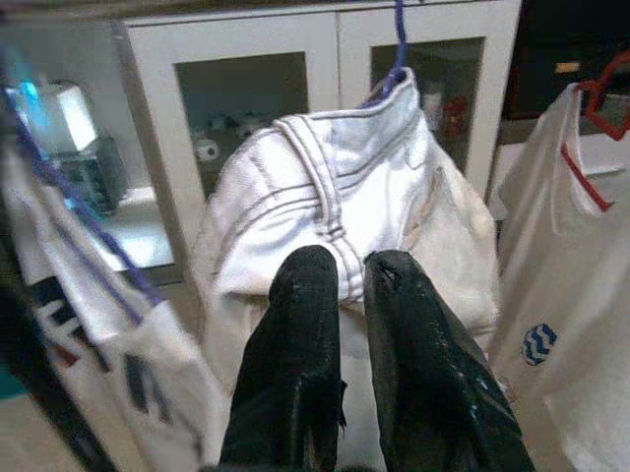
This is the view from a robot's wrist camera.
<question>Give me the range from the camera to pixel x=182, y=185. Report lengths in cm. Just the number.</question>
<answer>81.5</answer>
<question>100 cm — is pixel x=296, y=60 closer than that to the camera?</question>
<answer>yes</answer>
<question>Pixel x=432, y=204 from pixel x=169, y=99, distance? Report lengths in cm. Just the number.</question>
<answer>57.6</answer>
